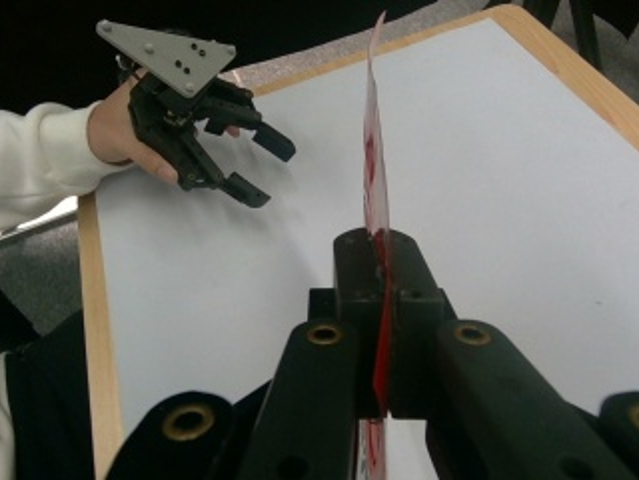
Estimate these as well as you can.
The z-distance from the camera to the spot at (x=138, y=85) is 34.2 cm.
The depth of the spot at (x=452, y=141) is 42.9 cm.
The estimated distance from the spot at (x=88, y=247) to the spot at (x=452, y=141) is 37.2 cm.
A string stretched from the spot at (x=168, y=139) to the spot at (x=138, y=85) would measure 4.5 cm.
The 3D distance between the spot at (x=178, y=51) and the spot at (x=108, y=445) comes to 29.6 cm.
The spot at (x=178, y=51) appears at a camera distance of 31.5 cm.
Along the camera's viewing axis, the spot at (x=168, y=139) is 35.6 cm out.
